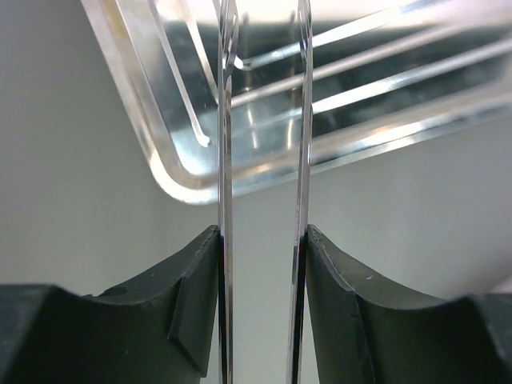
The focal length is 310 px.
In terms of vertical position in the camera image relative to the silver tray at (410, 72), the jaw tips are further down.
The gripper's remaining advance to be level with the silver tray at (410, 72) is 4.9 in.
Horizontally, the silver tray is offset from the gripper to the right.
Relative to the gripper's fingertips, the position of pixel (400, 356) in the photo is lower.
